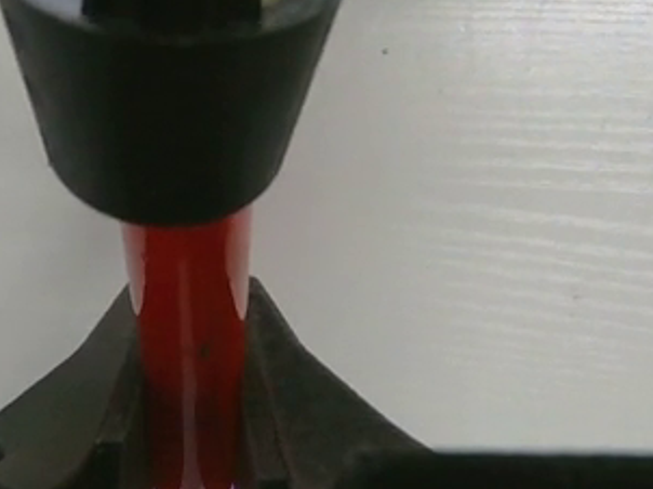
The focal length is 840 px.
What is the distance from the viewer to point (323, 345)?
0.901ft

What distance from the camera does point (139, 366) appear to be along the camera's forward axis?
0.10m

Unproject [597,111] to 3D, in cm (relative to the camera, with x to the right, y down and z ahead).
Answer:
(7.7, -3.9, 25.0)

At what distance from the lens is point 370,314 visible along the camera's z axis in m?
0.27

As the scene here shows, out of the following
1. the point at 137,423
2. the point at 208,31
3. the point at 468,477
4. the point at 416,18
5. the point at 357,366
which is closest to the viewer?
the point at 468,477

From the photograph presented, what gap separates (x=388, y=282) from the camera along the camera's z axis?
10.55 inches

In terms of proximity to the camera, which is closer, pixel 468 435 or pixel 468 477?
pixel 468 477

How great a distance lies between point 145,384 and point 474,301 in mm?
178

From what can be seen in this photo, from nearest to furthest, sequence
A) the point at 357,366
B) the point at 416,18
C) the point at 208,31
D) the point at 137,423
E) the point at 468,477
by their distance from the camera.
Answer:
the point at 468,477
the point at 208,31
the point at 137,423
the point at 416,18
the point at 357,366

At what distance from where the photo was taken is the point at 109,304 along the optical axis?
27.7cm

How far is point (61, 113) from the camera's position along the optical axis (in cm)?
7.0

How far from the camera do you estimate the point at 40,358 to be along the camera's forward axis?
285 millimetres

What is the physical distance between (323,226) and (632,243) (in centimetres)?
9.0

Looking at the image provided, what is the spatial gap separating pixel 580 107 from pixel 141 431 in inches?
7.50

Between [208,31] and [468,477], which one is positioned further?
[208,31]

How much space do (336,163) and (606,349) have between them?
98 mm

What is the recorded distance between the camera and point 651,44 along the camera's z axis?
24.5 cm

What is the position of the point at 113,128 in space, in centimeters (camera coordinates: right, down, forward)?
(-1.8, -1.0, 7.0)

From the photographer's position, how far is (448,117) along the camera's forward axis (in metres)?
0.25

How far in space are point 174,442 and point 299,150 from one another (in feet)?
0.53

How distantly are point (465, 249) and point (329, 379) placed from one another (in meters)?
0.17

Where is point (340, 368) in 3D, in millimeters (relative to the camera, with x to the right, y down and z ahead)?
(4, 39, 276)

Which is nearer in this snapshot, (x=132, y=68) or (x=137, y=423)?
(x=132, y=68)
